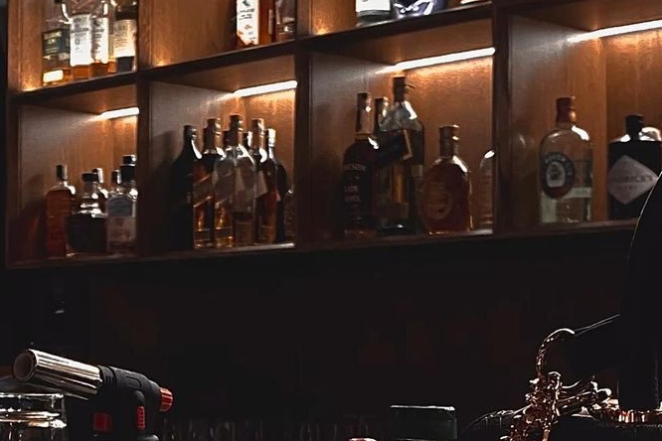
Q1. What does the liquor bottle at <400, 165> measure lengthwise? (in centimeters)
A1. 31.3 centimeters end to end.

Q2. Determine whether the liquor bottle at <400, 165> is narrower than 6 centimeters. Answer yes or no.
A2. no

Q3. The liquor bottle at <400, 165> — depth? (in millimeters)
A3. Around 4159 millimeters.

